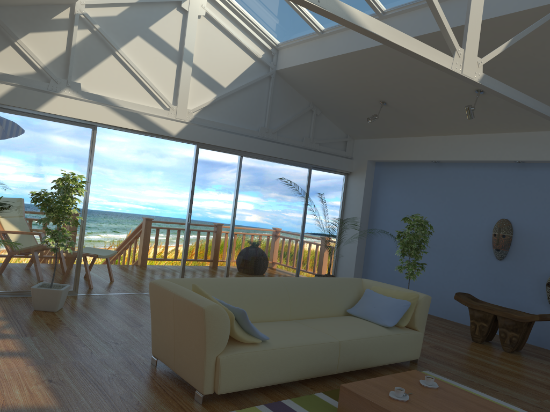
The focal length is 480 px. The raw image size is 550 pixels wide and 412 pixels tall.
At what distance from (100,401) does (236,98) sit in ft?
15.2

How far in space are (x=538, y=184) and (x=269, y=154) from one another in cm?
352

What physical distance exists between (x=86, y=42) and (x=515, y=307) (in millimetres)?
6007

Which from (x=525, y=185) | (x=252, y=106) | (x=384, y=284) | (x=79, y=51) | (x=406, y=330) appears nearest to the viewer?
(x=406, y=330)

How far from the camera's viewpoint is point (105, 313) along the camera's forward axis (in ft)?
16.0

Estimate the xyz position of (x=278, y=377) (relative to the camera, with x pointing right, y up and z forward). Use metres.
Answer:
(0.02, -1.19, 3.30)

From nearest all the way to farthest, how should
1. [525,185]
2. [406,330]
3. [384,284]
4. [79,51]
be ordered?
[406,330]
[384,284]
[79,51]
[525,185]

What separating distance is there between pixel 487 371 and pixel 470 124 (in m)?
3.16

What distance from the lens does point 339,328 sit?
3.94 meters

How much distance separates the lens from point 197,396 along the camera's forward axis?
3.05 metres

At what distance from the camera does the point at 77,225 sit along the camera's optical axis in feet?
15.6

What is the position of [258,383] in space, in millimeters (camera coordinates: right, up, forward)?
(-110, -1193, 3201)

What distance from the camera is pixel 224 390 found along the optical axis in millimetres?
3049

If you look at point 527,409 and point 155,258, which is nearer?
point 527,409

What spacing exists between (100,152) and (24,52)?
282 inches

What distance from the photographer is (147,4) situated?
227 inches

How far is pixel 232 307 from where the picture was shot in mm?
3278

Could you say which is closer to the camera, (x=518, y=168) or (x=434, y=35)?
(x=434, y=35)

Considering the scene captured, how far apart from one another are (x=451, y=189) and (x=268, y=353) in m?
4.51

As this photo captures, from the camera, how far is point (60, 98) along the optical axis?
516cm

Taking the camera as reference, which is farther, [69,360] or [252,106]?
[252,106]

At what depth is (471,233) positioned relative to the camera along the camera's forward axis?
645cm

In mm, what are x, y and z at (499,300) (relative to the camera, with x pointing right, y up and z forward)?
(2862, -1210, 6080)
